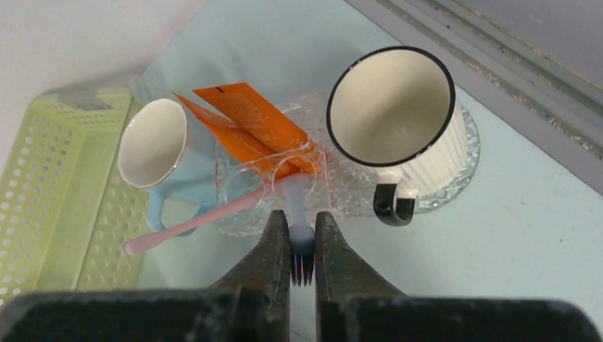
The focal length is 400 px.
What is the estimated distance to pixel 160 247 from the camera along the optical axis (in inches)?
17.93

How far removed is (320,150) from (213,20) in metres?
0.30

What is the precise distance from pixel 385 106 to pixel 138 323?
0.29m

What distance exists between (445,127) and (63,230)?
0.53m

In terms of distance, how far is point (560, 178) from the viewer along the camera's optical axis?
0.29 metres

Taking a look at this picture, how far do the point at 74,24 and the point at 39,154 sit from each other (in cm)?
18.0

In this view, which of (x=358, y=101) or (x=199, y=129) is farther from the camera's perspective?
(x=199, y=129)

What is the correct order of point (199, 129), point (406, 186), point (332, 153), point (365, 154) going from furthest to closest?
point (332, 153) > point (199, 129) > point (365, 154) > point (406, 186)

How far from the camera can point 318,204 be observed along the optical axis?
36.5 centimetres

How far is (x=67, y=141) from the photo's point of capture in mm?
571

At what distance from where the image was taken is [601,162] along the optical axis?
0.30m

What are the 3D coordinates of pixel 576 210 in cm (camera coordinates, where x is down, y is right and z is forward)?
(2.9, 19.8, 28.1)

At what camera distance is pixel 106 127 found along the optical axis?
0.56m

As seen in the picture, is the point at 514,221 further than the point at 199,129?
No

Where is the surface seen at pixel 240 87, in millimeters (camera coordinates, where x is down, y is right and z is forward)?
(-54, -39, 258)

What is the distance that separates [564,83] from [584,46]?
3.6cm

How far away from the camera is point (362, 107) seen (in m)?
0.30

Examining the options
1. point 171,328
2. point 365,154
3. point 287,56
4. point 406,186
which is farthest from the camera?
point 287,56

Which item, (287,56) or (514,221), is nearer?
(514,221)

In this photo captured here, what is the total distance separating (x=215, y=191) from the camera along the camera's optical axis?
357 mm

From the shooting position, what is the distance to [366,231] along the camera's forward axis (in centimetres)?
34.9

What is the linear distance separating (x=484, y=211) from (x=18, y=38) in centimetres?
55.3

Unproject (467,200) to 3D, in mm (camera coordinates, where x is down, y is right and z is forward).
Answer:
(24, 133, 318)
